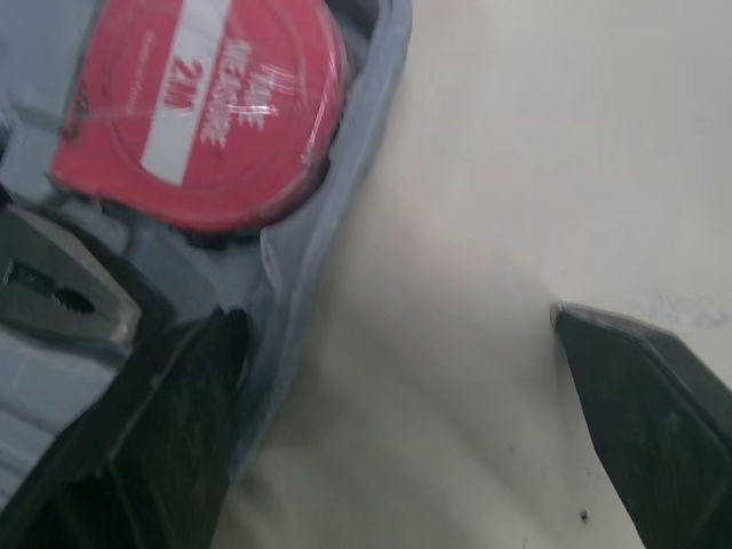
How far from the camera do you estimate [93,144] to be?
0.316 ft

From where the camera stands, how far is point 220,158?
0.094m

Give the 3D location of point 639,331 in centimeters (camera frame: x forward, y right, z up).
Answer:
(7.5, 4.5, -1.0)

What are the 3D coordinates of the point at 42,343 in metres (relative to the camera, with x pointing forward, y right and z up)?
(0.103, -0.075, -0.017)

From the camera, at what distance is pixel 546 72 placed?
0.110 metres

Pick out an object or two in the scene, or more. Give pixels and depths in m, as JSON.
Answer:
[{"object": "red tape measure", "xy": [200, 108], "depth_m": 0.094}]

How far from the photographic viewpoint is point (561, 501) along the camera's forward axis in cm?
10.1

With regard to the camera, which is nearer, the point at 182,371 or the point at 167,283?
the point at 182,371

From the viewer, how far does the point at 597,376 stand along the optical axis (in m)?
0.083

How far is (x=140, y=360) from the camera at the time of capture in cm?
6.5

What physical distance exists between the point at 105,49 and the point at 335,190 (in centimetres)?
5.8

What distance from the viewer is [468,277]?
0.356 feet

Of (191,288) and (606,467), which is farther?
(191,288)

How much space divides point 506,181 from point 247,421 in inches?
3.18

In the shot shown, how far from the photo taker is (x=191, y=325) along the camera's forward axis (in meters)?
0.077

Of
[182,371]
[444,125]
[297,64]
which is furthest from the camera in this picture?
[444,125]

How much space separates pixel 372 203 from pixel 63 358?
3.25 inches
